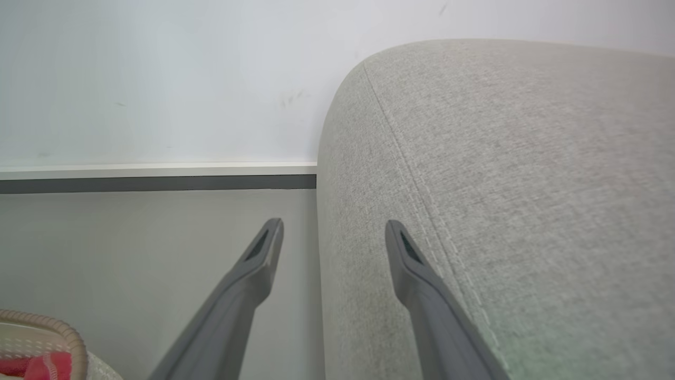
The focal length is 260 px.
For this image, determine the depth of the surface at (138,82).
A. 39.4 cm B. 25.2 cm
A. 39.4 cm
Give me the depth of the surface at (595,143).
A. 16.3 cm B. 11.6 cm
B. 11.6 cm
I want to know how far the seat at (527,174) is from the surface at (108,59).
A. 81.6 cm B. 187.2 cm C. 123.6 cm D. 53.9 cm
D. 53.9 cm
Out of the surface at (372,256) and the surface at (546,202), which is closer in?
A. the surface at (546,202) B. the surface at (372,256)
A. the surface at (546,202)
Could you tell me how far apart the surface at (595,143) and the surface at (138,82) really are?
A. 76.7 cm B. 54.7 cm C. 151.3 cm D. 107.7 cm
B. 54.7 cm
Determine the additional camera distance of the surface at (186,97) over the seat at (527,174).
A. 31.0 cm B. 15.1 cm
A. 31.0 cm
